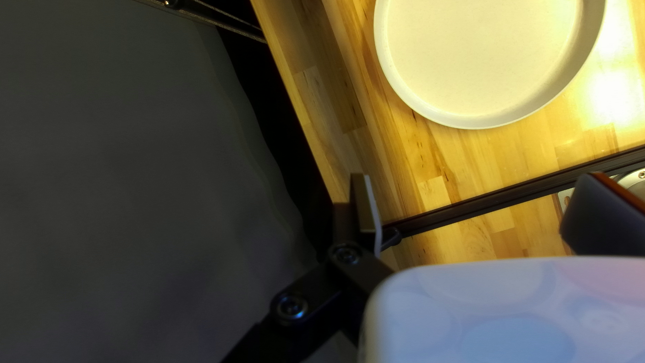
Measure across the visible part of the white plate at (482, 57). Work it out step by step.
True size: about 22.5 cm
Edges: (381, 64), (582, 64)
Size in pixels = 582 - 381 = 201 px
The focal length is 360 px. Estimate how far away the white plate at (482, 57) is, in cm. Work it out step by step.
Distance from the camera = focal length * true size / size in pixels = 360 * 22.5 / 201 = 40.3 cm
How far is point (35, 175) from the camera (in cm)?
30.6
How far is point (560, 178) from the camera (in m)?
0.46
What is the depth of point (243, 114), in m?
0.60
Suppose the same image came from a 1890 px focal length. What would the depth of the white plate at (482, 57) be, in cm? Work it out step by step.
Distance from the camera = focal length * true size / size in pixels = 1890 * 22.5 / 201 = 211.6 cm
